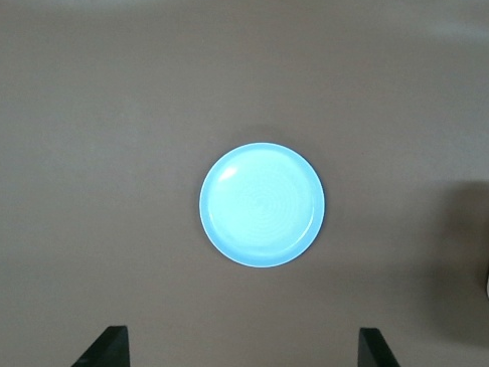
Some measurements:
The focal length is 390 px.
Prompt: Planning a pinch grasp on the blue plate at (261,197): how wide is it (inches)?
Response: 7.3in

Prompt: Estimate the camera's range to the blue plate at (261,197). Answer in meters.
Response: 0.594m

